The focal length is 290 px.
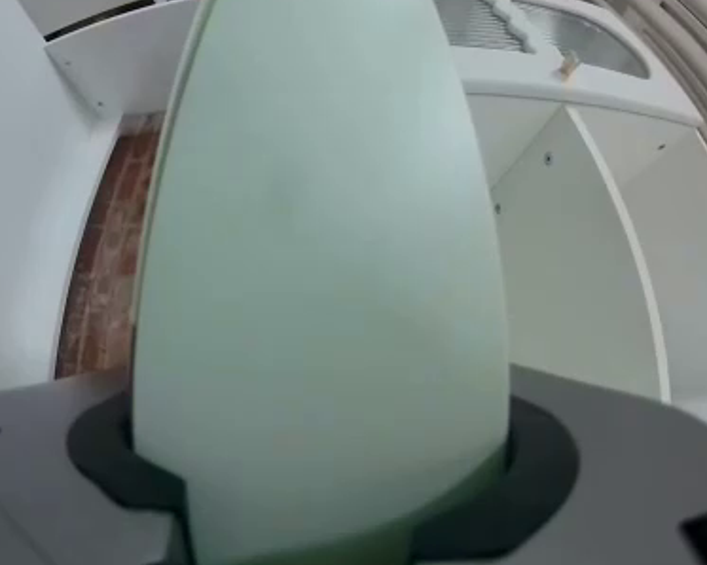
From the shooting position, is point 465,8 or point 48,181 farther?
point 48,181

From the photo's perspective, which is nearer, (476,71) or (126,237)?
(476,71)

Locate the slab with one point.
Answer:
[313,203]

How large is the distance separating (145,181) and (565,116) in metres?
0.75

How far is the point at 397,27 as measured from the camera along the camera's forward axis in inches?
2.20

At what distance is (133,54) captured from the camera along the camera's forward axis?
1.054 ft

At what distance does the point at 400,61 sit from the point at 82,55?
679mm

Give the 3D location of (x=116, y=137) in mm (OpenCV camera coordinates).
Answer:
(-526, -300, 448)

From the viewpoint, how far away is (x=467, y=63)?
21.2 centimetres

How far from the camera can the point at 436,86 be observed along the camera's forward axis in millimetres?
55

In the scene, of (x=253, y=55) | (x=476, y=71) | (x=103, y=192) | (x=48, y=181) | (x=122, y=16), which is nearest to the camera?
(x=253, y=55)

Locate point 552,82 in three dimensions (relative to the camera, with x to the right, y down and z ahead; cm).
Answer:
(21.0, -18.5, 21.8)

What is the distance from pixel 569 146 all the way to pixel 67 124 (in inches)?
33.79

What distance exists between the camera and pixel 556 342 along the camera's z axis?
31.3 cm

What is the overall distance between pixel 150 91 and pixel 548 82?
68.6 centimetres

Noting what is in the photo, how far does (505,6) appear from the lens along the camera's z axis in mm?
257

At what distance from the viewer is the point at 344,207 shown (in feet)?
0.16

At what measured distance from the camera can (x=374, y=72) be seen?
5.3 cm
